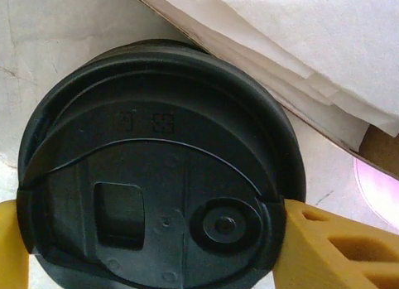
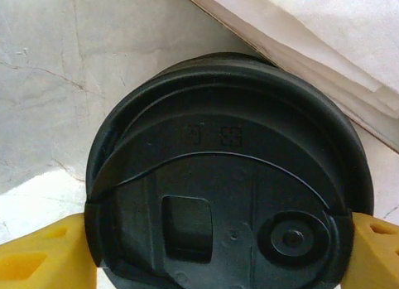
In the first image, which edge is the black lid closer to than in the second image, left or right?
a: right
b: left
b
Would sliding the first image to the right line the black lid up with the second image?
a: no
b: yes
b
